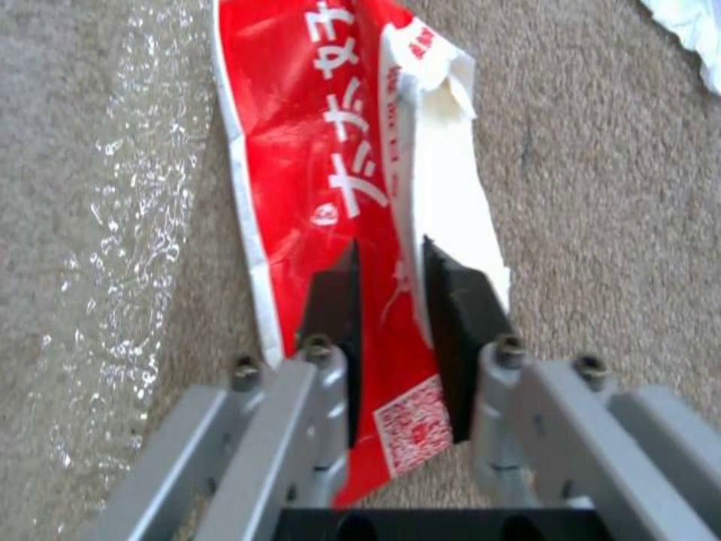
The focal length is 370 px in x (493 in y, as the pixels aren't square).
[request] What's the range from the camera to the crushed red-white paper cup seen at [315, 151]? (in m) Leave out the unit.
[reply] 0.137
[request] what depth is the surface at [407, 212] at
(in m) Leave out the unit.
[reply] 0.119
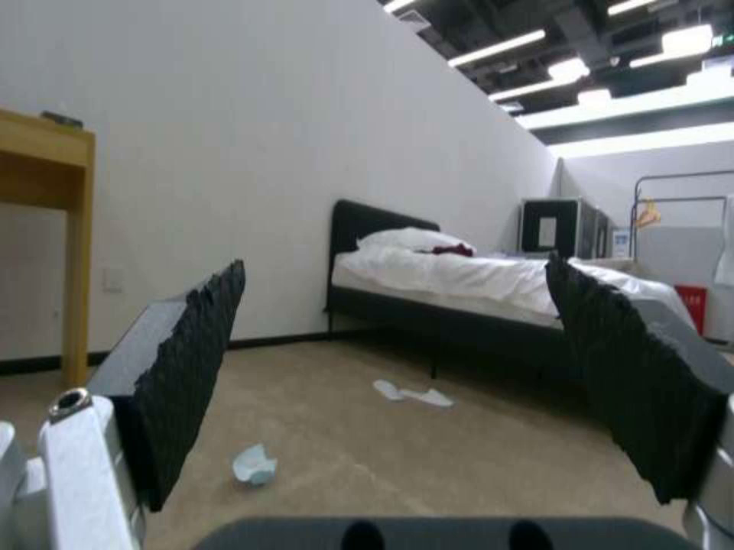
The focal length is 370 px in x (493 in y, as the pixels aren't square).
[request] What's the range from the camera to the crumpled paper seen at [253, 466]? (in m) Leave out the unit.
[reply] 1.013
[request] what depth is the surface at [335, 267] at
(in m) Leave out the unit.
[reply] 2.784
